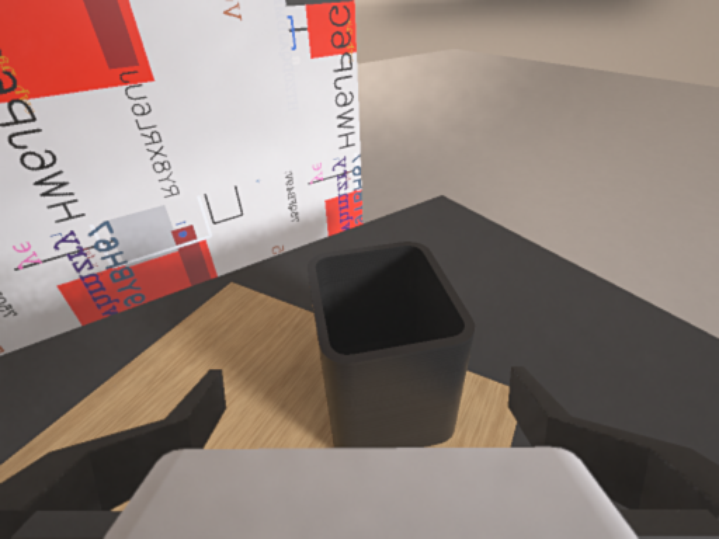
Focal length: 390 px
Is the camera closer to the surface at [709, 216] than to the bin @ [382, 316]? no
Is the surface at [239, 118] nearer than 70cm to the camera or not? yes
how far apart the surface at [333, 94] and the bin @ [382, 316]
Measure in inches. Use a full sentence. Measured in 3D, the distance from the surface at [333, 94] to the bin @ [382, 316] is 16.6in.
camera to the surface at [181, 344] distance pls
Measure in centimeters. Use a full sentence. The estimated depth of the surface at [181, 344] from the camera is 31.2cm.
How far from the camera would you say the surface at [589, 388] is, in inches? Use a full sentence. The surface at [589, 388] has a depth from the camera of 10.5in.
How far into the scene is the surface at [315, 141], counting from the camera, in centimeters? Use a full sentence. The surface at [315, 141] has a depth from the camera of 60.4cm.
